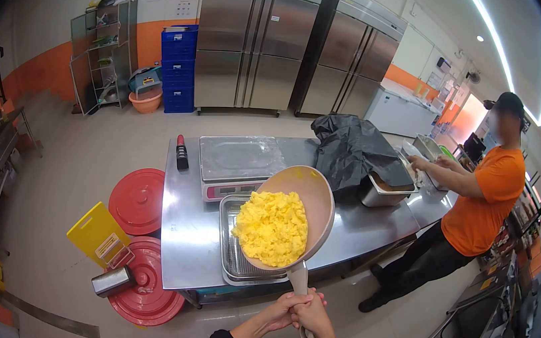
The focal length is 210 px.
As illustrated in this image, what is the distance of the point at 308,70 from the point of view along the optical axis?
231.2 centimetres

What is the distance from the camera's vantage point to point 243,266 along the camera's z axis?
611mm

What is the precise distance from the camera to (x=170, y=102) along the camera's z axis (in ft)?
7.680

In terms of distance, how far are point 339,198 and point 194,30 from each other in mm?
2218

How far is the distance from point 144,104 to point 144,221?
192.8 cm

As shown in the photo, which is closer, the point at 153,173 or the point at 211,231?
the point at 211,231

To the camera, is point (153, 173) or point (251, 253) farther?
point (153, 173)

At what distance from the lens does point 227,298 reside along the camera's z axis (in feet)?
3.596

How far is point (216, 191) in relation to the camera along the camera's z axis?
27.33 inches

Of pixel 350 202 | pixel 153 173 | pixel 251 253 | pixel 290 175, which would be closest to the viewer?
pixel 251 253

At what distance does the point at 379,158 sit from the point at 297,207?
63.8cm

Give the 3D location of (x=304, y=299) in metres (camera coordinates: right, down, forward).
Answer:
(0.064, 0.248, 0.333)

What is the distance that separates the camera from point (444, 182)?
82.3 cm

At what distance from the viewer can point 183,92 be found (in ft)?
7.500

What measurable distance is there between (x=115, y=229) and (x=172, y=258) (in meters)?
0.439

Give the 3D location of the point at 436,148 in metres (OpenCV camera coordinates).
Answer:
(1.536, -0.209, 1.446)

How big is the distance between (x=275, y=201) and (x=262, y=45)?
2.019 metres

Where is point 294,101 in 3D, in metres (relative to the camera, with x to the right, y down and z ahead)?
(0.318, -0.903, 2.659)

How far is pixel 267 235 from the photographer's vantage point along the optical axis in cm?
57.9

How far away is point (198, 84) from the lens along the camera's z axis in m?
2.183

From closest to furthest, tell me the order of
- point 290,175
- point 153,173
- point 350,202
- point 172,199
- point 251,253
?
point 251,253 → point 290,175 → point 172,199 → point 350,202 → point 153,173

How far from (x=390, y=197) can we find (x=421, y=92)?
4659 mm
